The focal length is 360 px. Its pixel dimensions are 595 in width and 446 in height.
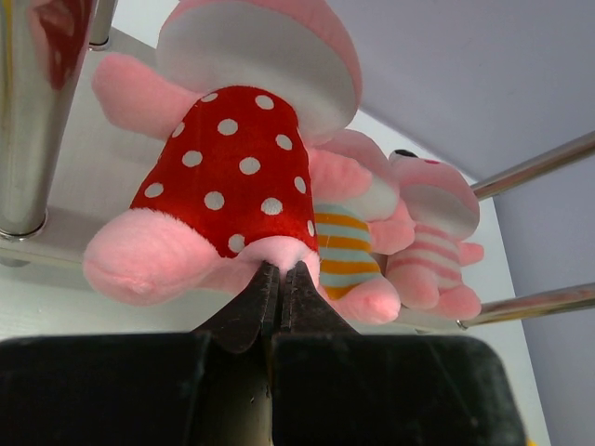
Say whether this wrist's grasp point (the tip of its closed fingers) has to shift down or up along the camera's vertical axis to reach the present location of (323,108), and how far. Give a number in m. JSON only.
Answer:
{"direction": "up", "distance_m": 0.074}

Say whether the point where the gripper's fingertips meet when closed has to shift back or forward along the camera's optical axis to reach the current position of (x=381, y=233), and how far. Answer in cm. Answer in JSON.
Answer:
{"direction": "forward", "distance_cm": 14.9}

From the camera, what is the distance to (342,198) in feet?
0.63

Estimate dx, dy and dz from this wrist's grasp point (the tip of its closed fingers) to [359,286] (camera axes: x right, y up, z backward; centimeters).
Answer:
(4.8, -2.5, -11.0)

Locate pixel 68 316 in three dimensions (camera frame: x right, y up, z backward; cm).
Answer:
(-16.8, -6.4, -26.2)

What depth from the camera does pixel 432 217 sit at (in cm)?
36.7

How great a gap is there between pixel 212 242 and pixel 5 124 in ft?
0.26

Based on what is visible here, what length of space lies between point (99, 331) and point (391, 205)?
249mm

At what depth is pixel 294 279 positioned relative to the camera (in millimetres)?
119

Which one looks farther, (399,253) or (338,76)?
(399,253)

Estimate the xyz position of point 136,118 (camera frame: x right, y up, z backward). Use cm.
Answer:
(-7.0, 4.7, -15.5)

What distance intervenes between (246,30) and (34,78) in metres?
0.08

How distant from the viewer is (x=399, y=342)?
3.4 cm

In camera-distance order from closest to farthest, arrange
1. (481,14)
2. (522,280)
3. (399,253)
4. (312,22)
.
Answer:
(312,22)
(399,253)
(481,14)
(522,280)

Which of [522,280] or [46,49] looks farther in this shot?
[522,280]

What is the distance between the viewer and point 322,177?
18.2cm

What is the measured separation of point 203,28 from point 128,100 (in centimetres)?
4.4

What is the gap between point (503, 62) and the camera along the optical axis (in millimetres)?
526

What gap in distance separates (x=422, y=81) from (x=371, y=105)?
0.09 m

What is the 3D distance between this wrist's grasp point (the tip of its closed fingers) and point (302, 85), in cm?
8.3

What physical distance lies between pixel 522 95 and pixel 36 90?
2.194 feet

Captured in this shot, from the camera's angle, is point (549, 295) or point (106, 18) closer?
point (106, 18)

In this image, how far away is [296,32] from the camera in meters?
0.15

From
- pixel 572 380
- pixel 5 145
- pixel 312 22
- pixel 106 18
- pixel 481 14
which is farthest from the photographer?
pixel 572 380

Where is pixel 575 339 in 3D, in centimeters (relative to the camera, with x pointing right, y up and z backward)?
(50.5, -20.4, -65.9)

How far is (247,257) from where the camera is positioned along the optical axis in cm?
13.4

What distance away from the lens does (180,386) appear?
33mm
